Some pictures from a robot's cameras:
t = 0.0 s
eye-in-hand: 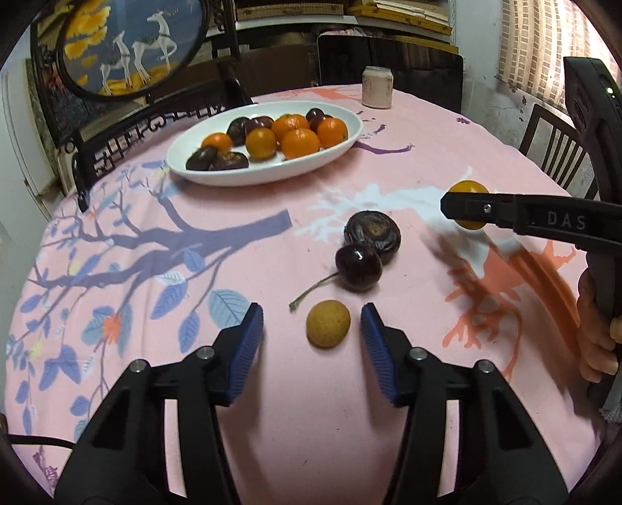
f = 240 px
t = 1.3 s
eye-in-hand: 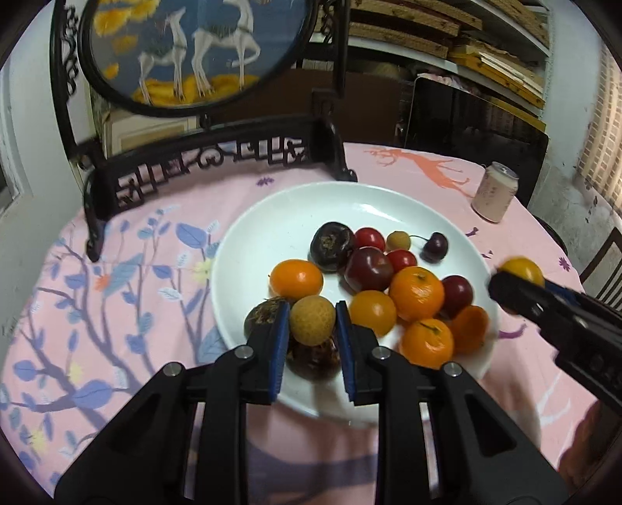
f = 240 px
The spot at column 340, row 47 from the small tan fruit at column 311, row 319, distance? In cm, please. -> 34.9 cm
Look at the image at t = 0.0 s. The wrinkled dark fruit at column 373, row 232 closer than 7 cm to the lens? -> No
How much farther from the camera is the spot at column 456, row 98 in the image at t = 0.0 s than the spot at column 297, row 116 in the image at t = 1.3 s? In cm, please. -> 90.5 cm
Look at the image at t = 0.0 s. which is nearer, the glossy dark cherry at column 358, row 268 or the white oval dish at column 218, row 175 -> The glossy dark cherry
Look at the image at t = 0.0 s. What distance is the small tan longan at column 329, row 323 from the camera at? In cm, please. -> 11.9 cm
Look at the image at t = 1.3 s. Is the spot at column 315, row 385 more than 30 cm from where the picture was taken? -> No
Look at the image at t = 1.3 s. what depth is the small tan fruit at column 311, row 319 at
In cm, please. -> 11.4 cm
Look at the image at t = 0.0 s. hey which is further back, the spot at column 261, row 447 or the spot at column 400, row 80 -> The spot at column 400, row 80
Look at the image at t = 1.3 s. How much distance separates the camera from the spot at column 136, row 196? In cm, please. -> 27.0 cm
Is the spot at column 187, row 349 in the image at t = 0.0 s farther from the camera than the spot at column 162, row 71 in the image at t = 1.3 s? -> No
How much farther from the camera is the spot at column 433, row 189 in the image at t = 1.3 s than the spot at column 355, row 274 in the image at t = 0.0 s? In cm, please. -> 23.0 cm
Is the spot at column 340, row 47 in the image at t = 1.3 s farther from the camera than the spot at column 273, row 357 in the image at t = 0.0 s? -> Yes
